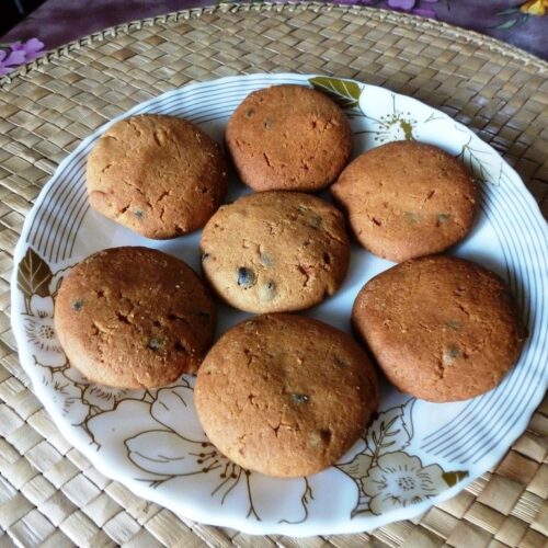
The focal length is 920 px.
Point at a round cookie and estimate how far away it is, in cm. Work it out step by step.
Location: (286, 394)
Endpoints: (194, 398), (378, 394)
Size in the image = sqrt((378 - 194)**2 + (398 - 394)**2) = 184 px
True size ~ 7.0 cm
Distance = focal length * true size / size in the image = 920 * 7.0 / 184 = 35.0 cm
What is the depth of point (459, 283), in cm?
38.2
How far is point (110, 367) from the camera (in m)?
0.36
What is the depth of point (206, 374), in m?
0.36
